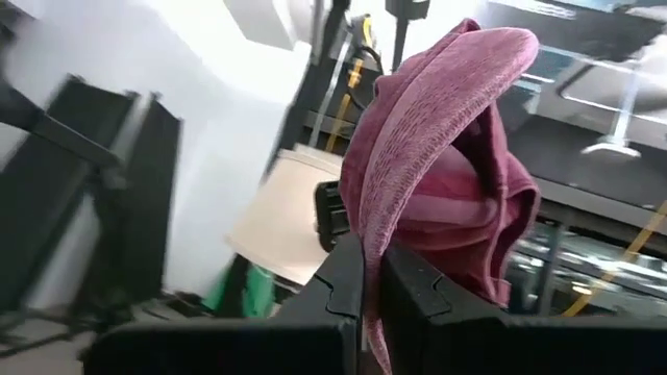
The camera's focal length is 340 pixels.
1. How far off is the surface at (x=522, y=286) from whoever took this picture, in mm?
The surface at (x=522, y=286) sits about 3561 mm away.
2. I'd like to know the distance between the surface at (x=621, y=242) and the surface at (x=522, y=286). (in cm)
It comes to 104.1 cm.
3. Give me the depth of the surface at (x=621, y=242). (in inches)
132.0 in or so.
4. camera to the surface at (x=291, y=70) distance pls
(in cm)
Looks like 382.5 cm.
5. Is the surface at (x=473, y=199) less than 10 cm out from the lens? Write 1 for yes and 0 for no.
0
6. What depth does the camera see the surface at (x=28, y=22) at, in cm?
Somewhere near 283.7 cm.
